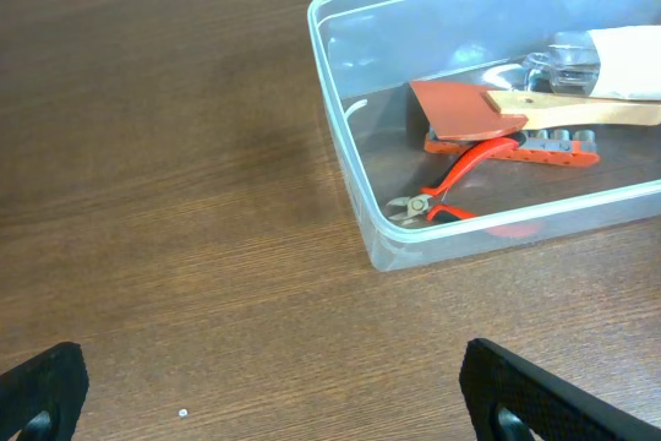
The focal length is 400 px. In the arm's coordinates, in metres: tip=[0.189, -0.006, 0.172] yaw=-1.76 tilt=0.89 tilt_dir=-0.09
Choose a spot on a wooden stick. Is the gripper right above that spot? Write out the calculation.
Wooden stick: pixel (582, 116)
Going straight down, the gripper lands at: (310, 388)
Error right in the picture ~ 0.208 m
Error up in the picture ~ 0.186 m
Picture right, in the arm's axes = (cos(yaw), sin(yaw)) = (cos(-1.76), sin(-1.76)) = (-0.188, -0.982)
Picture up, in the arm's axes = (-sin(yaw), cos(yaw)) = (0.982, -0.188)
Move = error right * picture right + error up * picture up = 0.208 * (-0.188, -0.982) + 0.186 * (0.982, -0.188) = (0.144, -0.239) m
Goal = tip + move = (0.189, -0.006) + (0.144, -0.239) = (0.333, -0.245) m
Distance to move = sqrt(0.144**2 + (-0.239)**2) = 0.279 m
Lined up (within 0.02 m)? 0.279 >= 0.02, so no
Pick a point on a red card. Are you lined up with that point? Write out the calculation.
Red card: pixel (459, 110)
Going straight down, the gripper lands at: (310, 388)
Error right in the picture ~ 0.121 m
Error up in the picture ~ 0.197 m
Picture right, in the arm's axes = (cos(yaw), sin(yaw)) = (cos(-1.76), sin(-1.76)) = (-0.188, -0.982)
Picture up, in the arm's axes = (-sin(yaw), cos(yaw)) = (0.982, -0.188)
Move = error right * picture right + error up * picture up = 0.121 * (-0.188, -0.982) + 0.197 * (0.982, -0.188) = (0.171, -0.156) m
Goal = tip + move = (0.189, -0.006) + (0.171, -0.156) = (0.360, -0.162) m
Distance to move = sqrt(0.171**2 + (-0.156)**2) = 0.231 m
Lined up (within 0.02 m)? 0.231 >= 0.02, so no
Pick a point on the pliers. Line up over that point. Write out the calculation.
Pliers: pixel (475, 156)
Going straight down, the gripper lands at: (310, 388)
Error right in the picture ~ 0.127 m
Error up in the picture ~ 0.158 m
Picture right, in the arm's axes = (cos(yaw), sin(yaw)) = (cos(-1.76), sin(-1.76)) = (-0.188, -0.982)
Picture up, in the arm's axes = (-sin(yaw), cos(yaw)) = (0.982, -0.188)
Move = error right * picture right + error up * picture up = 0.127 * (-0.188, -0.982) + 0.158 * (0.982, -0.188) = (0.131, -0.154) m
Goal = tip + move = (0.189, -0.006) + (0.131, -0.154) = (0.320, -0.160) m
Distance to move = sqrt(0.131**2 + (-0.154)**2) = 0.202 m
Already lined up (within 0.02 m)? 0.202 >= 0.02, so no
